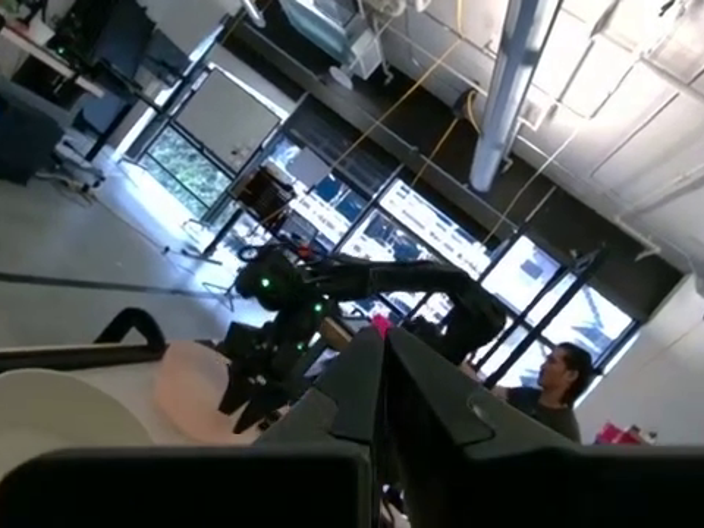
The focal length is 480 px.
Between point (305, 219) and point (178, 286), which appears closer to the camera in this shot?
point (178, 286)

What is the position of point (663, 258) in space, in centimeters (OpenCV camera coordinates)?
(273.1, -4.4, 421.3)

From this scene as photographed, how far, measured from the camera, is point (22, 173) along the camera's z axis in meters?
2.819

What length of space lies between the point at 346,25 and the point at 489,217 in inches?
81.15

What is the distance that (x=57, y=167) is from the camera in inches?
131.35

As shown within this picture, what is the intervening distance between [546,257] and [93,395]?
4.289 meters

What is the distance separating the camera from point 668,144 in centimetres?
316.3

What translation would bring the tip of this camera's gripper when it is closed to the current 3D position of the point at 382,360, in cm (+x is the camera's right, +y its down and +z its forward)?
(-0.2, -0.2, -2.2)

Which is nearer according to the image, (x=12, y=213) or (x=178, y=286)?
(x=12, y=213)

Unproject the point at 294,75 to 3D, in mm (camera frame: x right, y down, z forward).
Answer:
(-555, -1790, 4502)

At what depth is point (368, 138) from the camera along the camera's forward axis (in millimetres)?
4416

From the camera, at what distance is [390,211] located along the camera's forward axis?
433.0 centimetres

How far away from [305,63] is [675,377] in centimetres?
419.0

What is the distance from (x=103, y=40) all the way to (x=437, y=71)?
103.12 inches

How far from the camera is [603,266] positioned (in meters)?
4.221

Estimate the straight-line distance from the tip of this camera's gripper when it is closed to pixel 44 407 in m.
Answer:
0.465

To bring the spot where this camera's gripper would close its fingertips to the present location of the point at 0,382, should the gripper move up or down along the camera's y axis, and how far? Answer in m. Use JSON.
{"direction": "down", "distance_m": 0.081}

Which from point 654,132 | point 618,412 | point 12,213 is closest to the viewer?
point 12,213

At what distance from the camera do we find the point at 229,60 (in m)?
4.524

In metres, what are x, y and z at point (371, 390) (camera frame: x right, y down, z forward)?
(0.003, 0.020, 0.074)

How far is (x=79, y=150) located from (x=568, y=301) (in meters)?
4.227

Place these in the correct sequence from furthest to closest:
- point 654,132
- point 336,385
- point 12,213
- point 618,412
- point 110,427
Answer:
point 618,412 → point 654,132 → point 12,213 → point 110,427 → point 336,385

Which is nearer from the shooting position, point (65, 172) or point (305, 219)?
point (65, 172)

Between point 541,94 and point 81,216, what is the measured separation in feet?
11.174

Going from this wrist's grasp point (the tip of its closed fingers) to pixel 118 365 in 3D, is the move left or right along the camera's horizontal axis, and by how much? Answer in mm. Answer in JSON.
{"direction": "left", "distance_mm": 334}

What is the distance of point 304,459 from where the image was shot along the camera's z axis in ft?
0.116

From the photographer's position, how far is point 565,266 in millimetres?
4222
